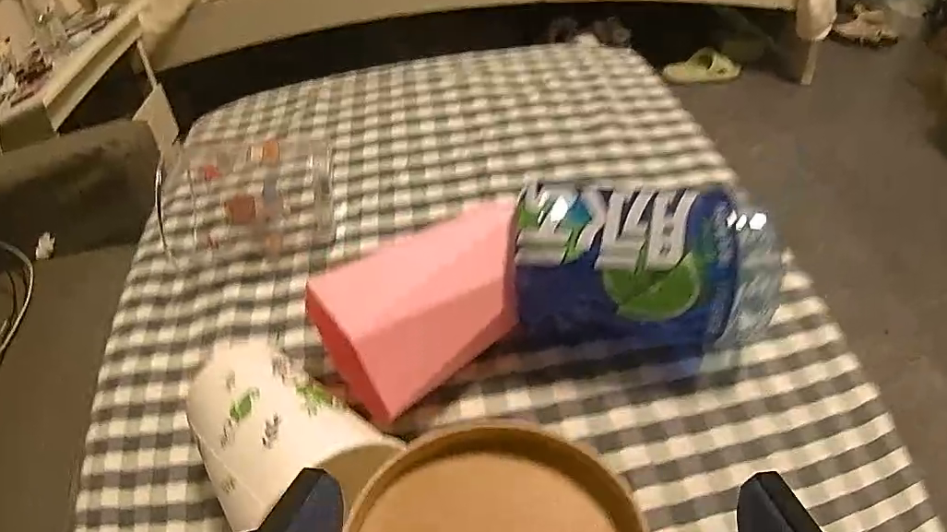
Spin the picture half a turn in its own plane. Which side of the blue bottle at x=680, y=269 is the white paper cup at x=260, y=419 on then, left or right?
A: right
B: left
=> A
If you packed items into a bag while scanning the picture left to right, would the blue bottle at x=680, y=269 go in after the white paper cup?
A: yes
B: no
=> A
